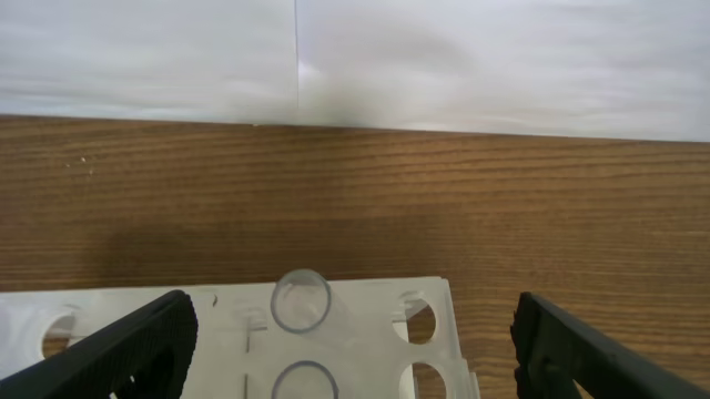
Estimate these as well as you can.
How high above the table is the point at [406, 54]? 7.1 cm
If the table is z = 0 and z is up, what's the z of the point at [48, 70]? 4.1 cm
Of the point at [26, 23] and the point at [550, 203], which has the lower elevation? the point at [550, 203]
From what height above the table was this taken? 22.7 cm
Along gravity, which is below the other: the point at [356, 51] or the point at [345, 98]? the point at [345, 98]
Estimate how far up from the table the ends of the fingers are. 12.7 cm
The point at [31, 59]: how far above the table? 4.9 cm
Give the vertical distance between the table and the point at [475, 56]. 7.3 cm
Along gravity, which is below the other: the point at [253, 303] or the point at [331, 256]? the point at [331, 256]
